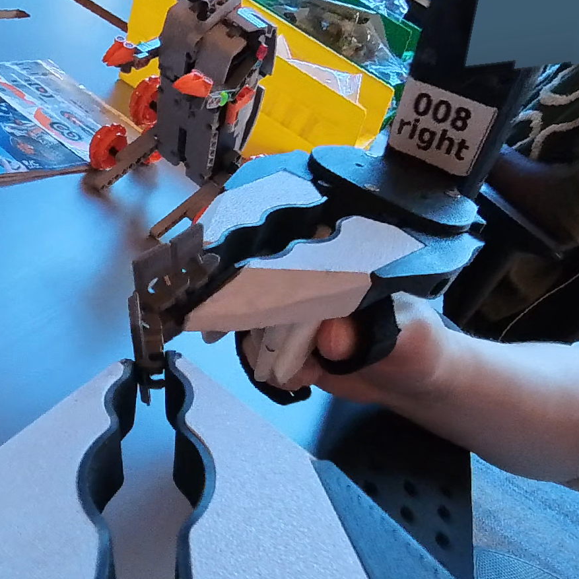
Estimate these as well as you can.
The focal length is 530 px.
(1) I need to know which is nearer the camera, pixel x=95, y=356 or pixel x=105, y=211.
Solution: pixel x=95, y=356
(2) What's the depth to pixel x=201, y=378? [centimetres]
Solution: 11.7 cm
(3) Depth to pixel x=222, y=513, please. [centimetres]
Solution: 7.9 cm
